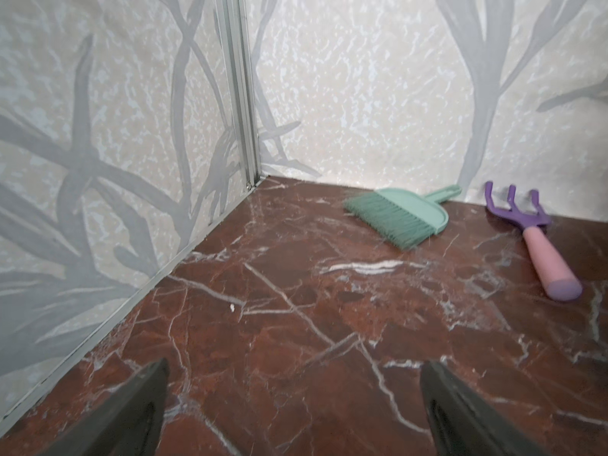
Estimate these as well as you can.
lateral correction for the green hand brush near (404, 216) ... right
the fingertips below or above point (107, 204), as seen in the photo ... below
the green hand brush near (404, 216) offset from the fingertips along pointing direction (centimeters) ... 27.1
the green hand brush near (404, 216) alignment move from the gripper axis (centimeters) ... right 16.0, then down 6.3
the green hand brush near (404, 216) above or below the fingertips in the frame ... above
